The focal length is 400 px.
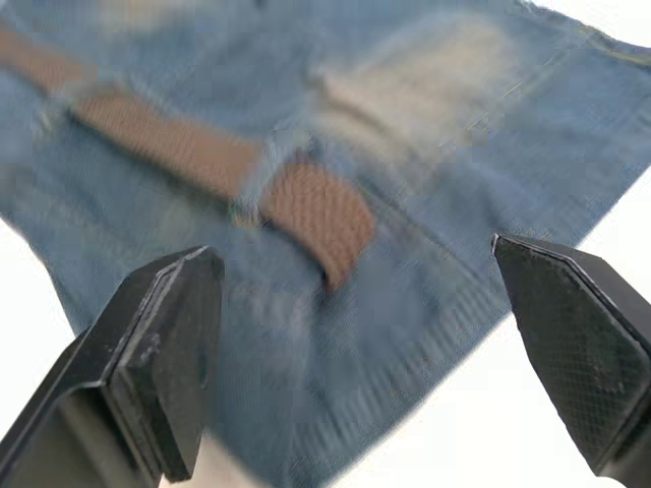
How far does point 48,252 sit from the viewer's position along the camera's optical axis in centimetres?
21.8

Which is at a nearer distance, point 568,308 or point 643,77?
point 568,308

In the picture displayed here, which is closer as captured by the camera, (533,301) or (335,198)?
(533,301)

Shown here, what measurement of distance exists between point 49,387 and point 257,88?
267 mm

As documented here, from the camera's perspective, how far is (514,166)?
24.1cm

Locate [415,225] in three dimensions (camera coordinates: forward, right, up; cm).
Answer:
(21.6, 5.0, 0.7)

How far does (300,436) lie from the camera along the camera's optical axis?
6.39 inches

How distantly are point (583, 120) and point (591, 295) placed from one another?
0.251 metres

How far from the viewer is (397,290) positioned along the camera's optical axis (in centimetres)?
19.5

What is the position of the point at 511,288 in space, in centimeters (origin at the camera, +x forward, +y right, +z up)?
(9.6, 4.6, -1.2)

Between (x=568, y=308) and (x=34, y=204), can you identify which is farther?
(x=34, y=204)

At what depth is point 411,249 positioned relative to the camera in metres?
0.207

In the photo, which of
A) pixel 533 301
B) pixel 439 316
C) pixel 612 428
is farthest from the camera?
pixel 439 316

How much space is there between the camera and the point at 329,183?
0.744ft

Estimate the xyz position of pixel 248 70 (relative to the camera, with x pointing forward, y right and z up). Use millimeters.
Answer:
(303, -57, 129)

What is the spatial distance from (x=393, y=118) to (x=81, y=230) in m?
0.204

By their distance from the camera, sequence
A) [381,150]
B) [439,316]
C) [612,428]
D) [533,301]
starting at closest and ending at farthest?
[612,428], [533,301], [439,316], [381,150]

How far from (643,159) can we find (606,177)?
3.2 centimetres

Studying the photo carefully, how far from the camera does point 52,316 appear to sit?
0.659 ft

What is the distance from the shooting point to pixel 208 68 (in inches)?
11.99

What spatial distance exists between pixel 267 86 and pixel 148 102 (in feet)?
0.274

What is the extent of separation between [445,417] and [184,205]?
0.169 meters

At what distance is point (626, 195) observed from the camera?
0.230 m
